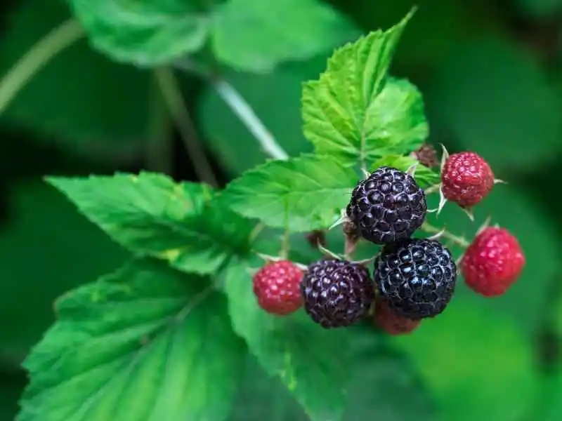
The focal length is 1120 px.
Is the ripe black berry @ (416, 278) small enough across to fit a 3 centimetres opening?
yep
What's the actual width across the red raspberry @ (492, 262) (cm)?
1.1 centimetres
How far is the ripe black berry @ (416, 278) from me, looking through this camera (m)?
0.166 metres
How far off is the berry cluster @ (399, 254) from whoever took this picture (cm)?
16.9 centimetres
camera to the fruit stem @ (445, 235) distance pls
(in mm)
179 millimetres
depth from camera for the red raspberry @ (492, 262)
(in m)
0.179 metres
